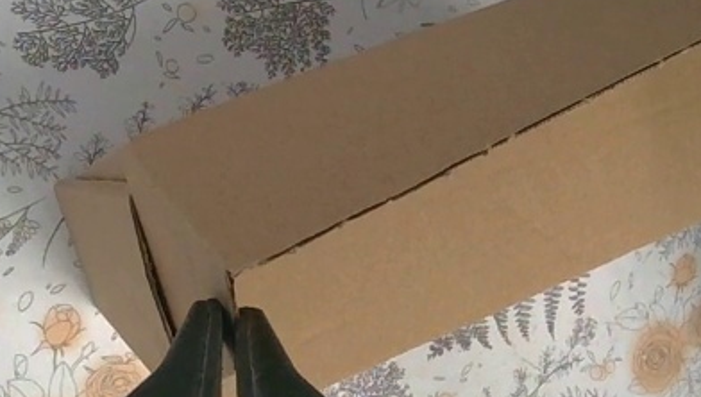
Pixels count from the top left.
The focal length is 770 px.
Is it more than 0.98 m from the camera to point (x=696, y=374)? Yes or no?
No.
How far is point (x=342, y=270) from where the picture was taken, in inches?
7.6 in.
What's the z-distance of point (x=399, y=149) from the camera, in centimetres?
15.6 cm.
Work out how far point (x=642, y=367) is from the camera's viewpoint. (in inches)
19.5 in.
